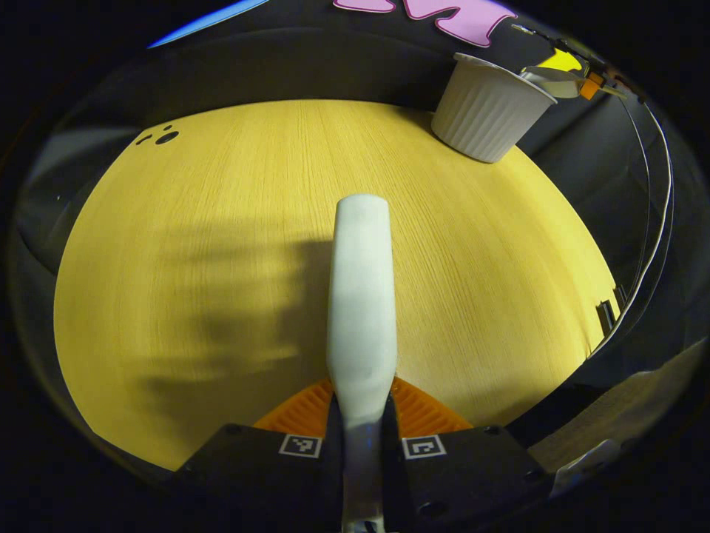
Tell which is farther away: point (382, 142) or point (476, 390). Reply in plain English. That would be point (382, 142).
Point (205, 186) is less than 40 cm from camera, true? yes
Is the gap between the camera and point (342, 119) smaller than 14 cm? no
